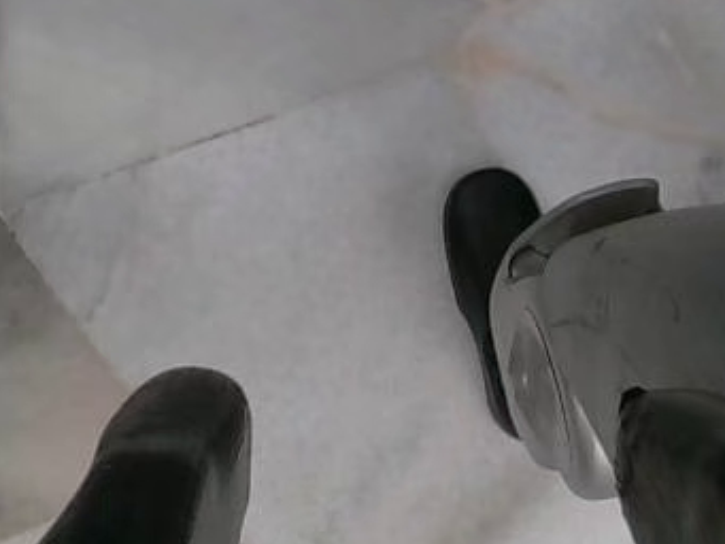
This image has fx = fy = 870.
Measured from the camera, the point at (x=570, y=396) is 31.0 centimeters away.
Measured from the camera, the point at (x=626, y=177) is 61.4 centimeters away.
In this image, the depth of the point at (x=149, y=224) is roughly 64.2 centimeters.
